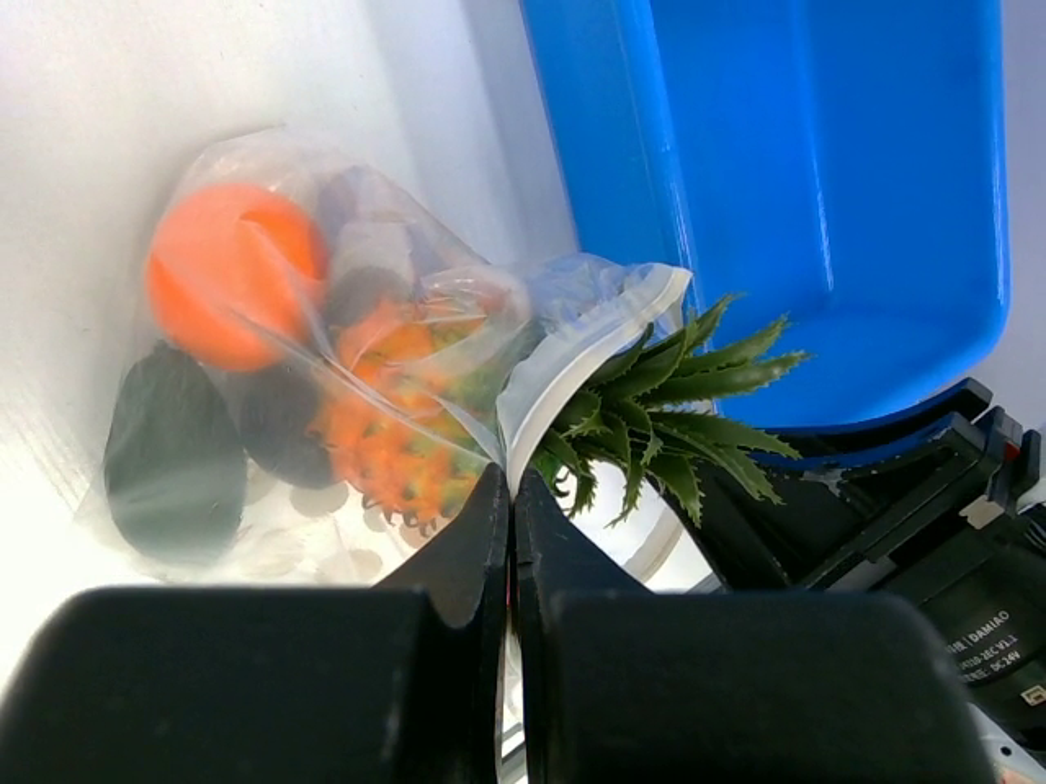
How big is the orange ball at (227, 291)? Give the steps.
Actual size ≈ 9.1 cm
Endpoints: (197, 359), (271, 193)
Apparent size = sqrt((271 - 197)^2 + (359 - 193)^2) = 182 px
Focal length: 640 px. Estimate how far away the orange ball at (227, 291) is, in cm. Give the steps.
Distance from the camera = focal length * actual size / apparent size = 640 * 9.1 / 182 = 32.0 cm
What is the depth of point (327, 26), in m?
0.330
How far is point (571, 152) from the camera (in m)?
0.384
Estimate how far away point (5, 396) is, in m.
0.286
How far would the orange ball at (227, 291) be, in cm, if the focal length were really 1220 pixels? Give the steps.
Distance from the camera = focal length * actual size / apparent size = 1220 * 9.1 / 182 = 61.0 cm
